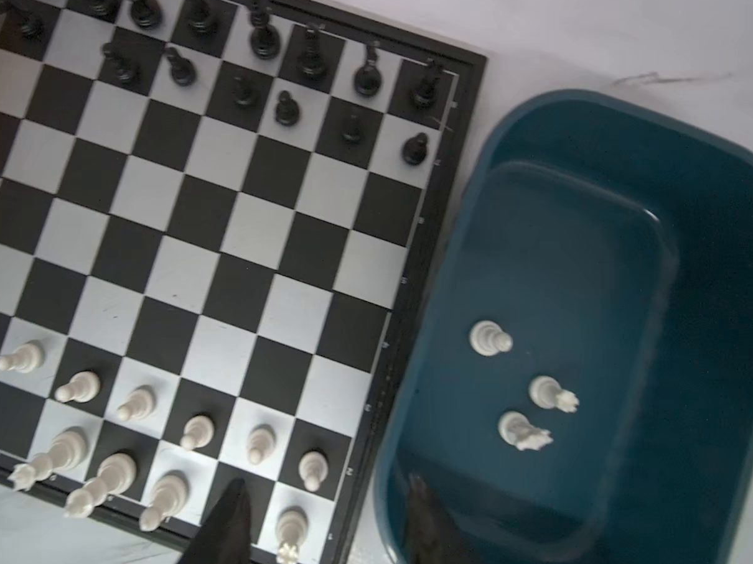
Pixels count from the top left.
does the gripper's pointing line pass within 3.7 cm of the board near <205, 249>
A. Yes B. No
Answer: B. No
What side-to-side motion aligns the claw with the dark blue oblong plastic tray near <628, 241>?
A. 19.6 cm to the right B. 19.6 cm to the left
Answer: A. 19.6 cm to the right
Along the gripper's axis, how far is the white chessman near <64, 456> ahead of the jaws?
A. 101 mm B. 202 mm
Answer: A. 101 mm
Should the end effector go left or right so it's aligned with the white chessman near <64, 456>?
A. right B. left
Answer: B. left
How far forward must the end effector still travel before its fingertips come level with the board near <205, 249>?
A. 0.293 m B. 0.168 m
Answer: B. 0.168 m
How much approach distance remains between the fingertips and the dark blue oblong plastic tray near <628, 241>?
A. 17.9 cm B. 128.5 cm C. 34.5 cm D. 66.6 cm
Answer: A. 17.9 cm
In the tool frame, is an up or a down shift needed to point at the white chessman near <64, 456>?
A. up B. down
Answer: B. down
